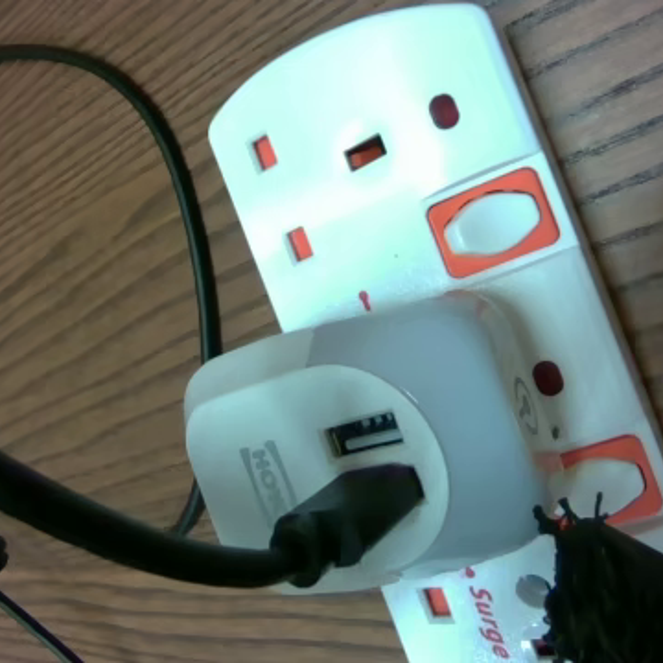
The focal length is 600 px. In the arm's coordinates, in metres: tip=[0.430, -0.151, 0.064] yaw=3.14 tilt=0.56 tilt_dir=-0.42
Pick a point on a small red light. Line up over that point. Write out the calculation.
Small red light: pixel (442, 109)
Spot straight below the gripper: (309, 515)
Gap right in the picture ≈ 0.010 m
Gap up in the picture ≈ 0.071 m
Picture right, in the arm's axes = (cos(yaw), sin(yaw)) = (cos(3.14), sin(3.14)) = (-1.000, 0.002)
Picture up, in the arm's axes = (-sin(yaw), cos(yaw)) = (-0.002, -1.000)
Move = gap right × picture right + gap up × picture up = 0.010 × (-1.000, 0.002) + 0.071 × (-0.002, -1.000) = (-0.010, -0.071) m
New position = tip + move = (0.430, -0.151) + (-0.010, -0.071) = (0.420, -0.222) m
Length of the move = √((-0.010)² + (-0.071)²) = 0.072 m
Lined up to begin with (within 0.02 m)? 0.072 ≥ 0.02, so no
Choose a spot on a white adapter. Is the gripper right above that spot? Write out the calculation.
White adapter: pixel (385, 387)
Spot straight below the gripper: (309, 515)
Gap right in the picture ≈ 0.013 m
Gap up in the picture ≈ 0.025 m
Picture right, in the arm's axes = (cos(yaw), sin(yaw)) = (cos(3.14), sin(3.14)) = (-1.000, 0.002)
Picture up, in the arm's axes = (-sin(yaw), cos(yaw)) = (-0.002, -1.000)
Move = gap right × picture right + gap up × picture up = 0.013 × (-1.000, 0.002) + 0.025 × (-0.002, -1.000) = (-0.013, -0.025) m
New position = tip + move = (0.430, -0.151) + (-0.013, -0.025) = (0.417, -0.176) m
Length of the move = √((-0.013)² + (-0.025)²) = 0.028 m
Lined up (within 0.02 m)? 0.028 ≥ 0.02, so no
